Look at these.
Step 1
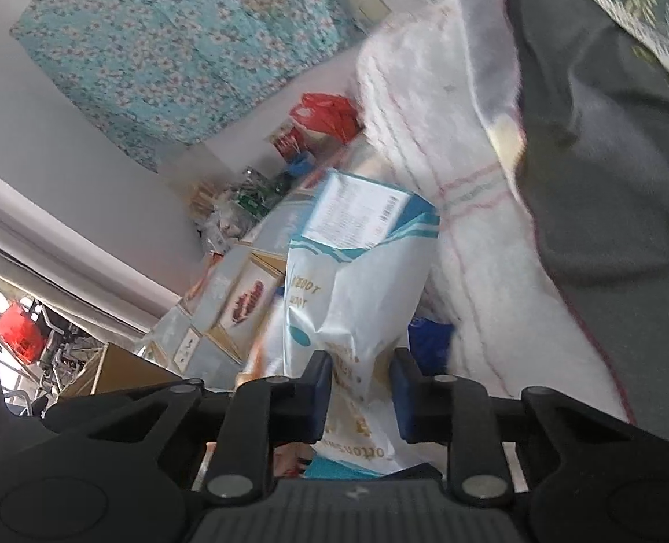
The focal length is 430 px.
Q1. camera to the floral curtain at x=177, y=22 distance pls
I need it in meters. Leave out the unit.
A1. 1.49

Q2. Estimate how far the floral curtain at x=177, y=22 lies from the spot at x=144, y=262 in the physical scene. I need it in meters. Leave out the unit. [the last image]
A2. 1.07

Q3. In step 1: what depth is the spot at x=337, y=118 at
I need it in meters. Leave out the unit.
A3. 1.70

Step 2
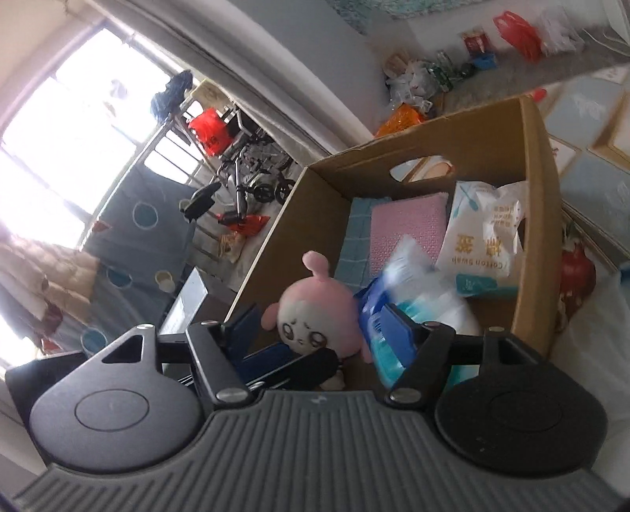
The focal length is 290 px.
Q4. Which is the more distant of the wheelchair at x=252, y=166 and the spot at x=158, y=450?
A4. wheelchair at x=252, y=166

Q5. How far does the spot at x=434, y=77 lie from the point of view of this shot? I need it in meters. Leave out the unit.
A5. 1.38

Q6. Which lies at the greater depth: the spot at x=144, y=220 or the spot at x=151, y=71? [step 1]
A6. spot at x=144, y=220

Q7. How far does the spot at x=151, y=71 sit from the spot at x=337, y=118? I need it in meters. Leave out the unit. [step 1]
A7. 0.87

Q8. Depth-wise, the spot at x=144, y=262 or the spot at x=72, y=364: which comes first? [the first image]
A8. spot at x=144, y=262

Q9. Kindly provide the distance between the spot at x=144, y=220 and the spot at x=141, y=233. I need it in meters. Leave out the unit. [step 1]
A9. 0.09

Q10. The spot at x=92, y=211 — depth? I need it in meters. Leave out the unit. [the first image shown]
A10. 1.75

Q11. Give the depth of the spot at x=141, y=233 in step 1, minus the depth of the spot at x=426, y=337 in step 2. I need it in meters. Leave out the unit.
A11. 1.80

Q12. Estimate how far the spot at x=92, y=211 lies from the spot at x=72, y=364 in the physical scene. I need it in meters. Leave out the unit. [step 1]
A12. 1.12

